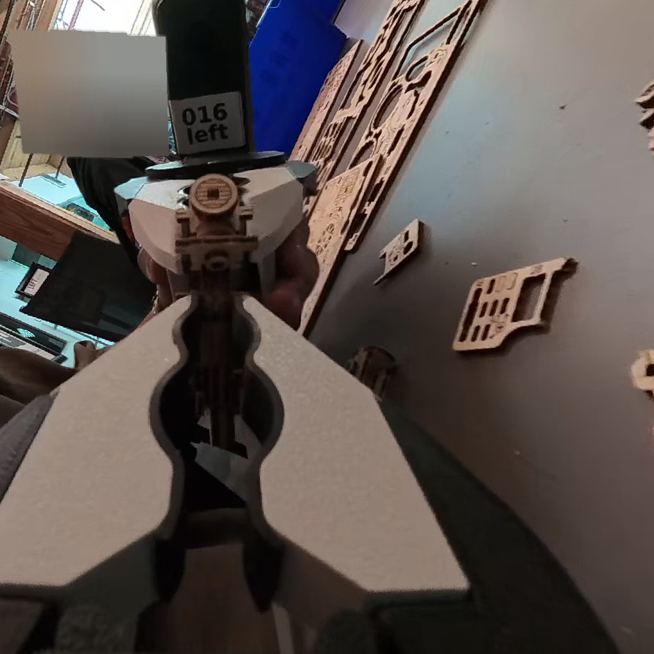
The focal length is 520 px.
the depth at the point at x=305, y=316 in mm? 347 millimetres
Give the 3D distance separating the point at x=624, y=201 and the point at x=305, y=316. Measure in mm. 206 millimetres
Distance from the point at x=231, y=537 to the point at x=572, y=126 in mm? 253 millimetres
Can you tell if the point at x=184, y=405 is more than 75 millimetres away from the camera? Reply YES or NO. YES
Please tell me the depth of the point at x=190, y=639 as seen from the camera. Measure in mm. 231 millimetres
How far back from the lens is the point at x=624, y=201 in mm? 169 millimetres
